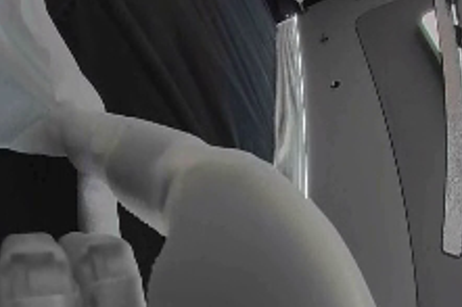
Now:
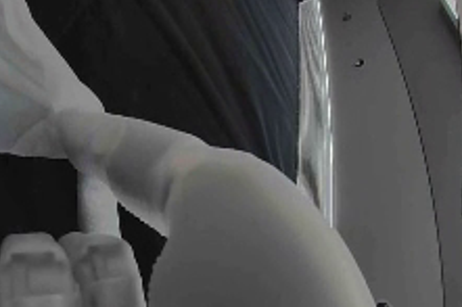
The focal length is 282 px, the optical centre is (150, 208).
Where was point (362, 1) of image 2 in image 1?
[340, 23]
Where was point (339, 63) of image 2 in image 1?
[316, 85]
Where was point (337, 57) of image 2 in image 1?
[314, 78]
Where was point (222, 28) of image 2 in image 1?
[197, 46]
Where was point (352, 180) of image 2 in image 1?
[326, 202]
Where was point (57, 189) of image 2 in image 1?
[14, 212]
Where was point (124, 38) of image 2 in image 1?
[93, 54]
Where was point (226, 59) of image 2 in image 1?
[201, 78]
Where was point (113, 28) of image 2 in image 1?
[82, 43]
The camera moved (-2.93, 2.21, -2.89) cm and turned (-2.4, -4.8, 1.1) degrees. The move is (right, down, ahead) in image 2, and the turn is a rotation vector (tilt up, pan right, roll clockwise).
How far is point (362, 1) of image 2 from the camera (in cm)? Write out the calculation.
Match in image 1: (340, 23)
Lens distortion: too large to triangulate
Depth ≈ 171.9 cm
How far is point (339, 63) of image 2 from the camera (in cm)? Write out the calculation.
Match in image 1: (316, 85)
Lens distortion: too large to triangulate
Depth ≈ 172.8 cm
